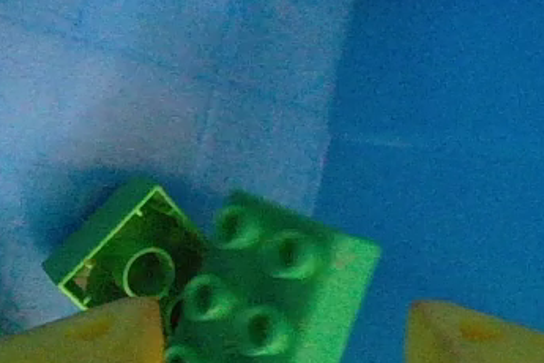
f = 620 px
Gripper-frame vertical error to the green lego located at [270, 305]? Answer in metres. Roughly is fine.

0.02 metres down

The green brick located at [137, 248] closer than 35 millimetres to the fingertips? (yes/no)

No

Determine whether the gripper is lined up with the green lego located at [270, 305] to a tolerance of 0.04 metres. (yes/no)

Yes

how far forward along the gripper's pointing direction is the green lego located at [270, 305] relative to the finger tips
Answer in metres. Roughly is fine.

Around 0.03 metres

